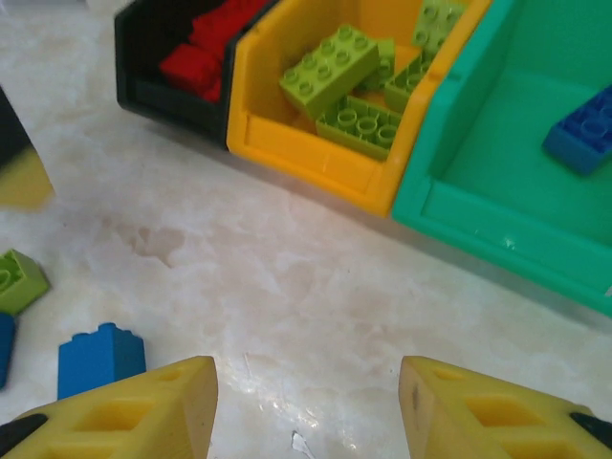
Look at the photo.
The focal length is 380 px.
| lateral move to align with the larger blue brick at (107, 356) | left: 10.5 centimeters |
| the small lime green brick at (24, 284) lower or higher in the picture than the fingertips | higher |
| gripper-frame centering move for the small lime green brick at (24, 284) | left: 18.4 centimeters / down: 6.3 centimeters |
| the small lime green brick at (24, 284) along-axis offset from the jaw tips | 13.6 centimeters |
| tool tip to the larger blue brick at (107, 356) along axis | 8.0 centimeters |
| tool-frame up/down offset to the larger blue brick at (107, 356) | down: 7.1 centimeters |
